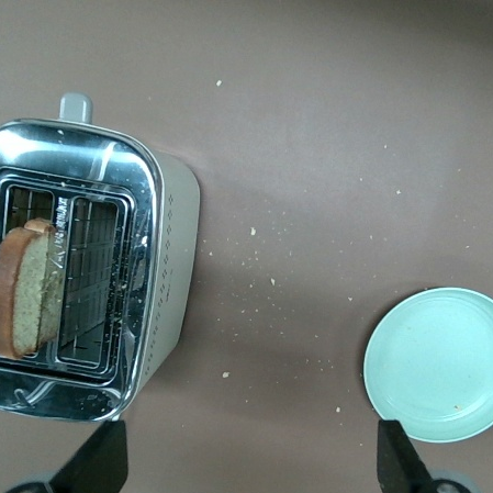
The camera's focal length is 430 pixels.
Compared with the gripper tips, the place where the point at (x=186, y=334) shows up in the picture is higher.
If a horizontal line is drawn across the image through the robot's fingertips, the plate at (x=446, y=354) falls above it.
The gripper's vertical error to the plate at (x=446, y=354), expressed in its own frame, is 0.078m down.
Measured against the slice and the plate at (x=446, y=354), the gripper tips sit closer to the slice.
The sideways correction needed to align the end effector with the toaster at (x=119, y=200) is 0.117m to the left.
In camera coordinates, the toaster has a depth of 0.333m.
